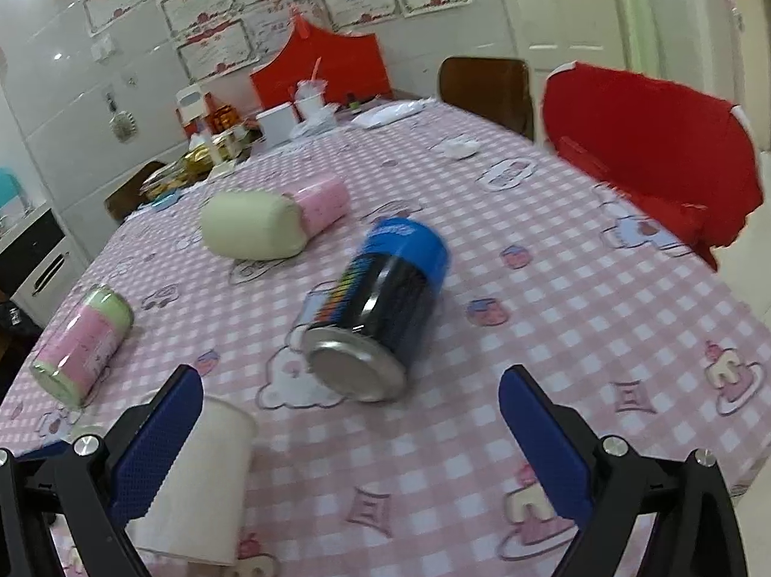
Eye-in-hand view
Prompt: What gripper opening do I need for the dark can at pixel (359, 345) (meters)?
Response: 0.059 meters.

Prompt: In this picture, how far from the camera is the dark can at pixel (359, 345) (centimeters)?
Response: 18.2 centimeters.

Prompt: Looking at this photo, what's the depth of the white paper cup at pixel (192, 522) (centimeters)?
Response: 13.0 centimeters.

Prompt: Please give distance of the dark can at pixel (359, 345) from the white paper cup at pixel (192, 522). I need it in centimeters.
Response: 12.2 centimeters.

